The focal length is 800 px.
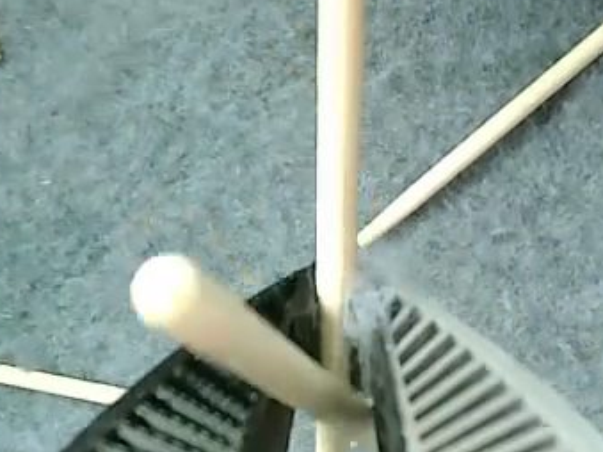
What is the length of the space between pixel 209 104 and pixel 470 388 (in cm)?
15.5

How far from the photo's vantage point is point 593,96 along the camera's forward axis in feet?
0.684

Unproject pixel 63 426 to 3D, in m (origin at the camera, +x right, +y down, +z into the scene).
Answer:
(-0.076, 0.064, 0.271)

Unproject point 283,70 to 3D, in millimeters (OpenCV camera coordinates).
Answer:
(-5, -45, 230)

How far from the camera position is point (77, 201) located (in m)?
0.255

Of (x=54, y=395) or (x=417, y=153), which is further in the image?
(x=54, y=395)

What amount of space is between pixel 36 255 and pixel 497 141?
0.147 metres

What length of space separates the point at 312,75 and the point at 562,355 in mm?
106

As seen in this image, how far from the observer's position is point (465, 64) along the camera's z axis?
21.6 centimetres

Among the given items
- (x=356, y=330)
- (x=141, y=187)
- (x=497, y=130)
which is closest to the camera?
(x=356, y=330)

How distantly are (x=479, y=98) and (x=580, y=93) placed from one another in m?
0.027

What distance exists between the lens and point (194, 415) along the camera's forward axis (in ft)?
0.330

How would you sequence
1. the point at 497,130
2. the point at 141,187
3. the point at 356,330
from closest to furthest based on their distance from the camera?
1. the point at 356,330
2. the point at 497,130
3. the point at 141,187

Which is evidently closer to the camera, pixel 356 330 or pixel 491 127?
pixel 356 330

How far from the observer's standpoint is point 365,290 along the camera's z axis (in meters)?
0.128

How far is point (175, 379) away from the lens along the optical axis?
107mm

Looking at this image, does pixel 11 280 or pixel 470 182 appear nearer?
pixel 470 182

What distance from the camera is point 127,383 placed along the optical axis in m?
0.262

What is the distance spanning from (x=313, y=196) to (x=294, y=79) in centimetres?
3.4

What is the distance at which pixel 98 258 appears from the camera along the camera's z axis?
25.7 centimetres

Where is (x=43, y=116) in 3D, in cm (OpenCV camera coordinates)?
(-7.9, -3.4, 25.3)

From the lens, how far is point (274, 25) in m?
0.228

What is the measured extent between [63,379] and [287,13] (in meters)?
0.136
